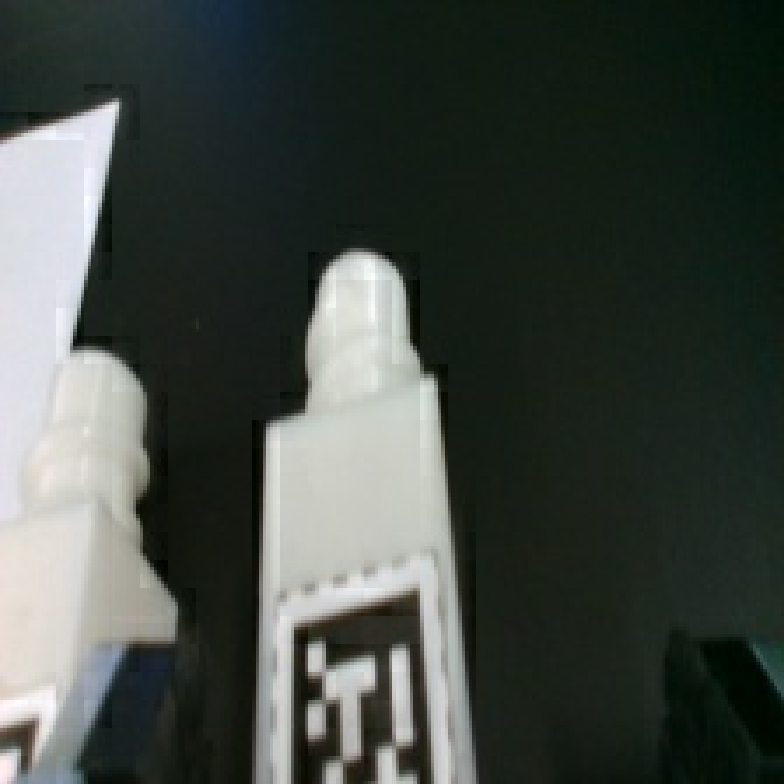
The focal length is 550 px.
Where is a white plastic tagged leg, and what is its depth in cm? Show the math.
Pixel: (362, 691)
Endpoints: (275, 677), (443, 667)
Size in the image = √((443 − 275)² + (677 − 667)²) = 168 px
Real size ≈ 2.4 cm
Depth = focal length × real size / size in the image = 550 × 2.4 / 168 = 7.9 cm
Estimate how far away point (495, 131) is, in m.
0.153
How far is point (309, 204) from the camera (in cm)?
15.5
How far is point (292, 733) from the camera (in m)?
0.075
